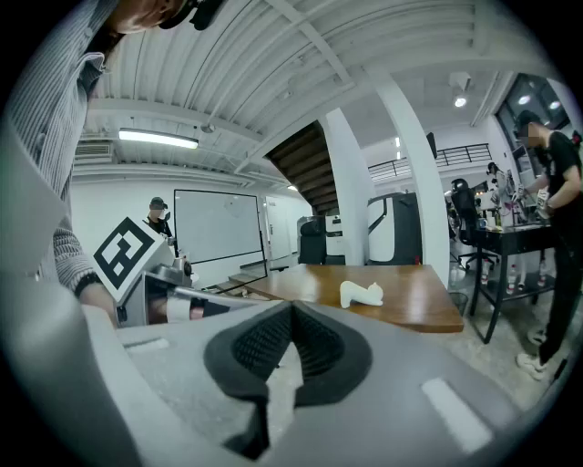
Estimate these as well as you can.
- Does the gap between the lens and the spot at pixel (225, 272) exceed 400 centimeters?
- no
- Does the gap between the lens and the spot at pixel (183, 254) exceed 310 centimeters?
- no
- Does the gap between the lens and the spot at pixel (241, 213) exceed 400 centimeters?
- no
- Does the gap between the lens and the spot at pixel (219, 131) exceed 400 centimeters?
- no
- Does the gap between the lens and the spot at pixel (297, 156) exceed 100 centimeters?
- yes
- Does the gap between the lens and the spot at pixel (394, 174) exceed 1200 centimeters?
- no
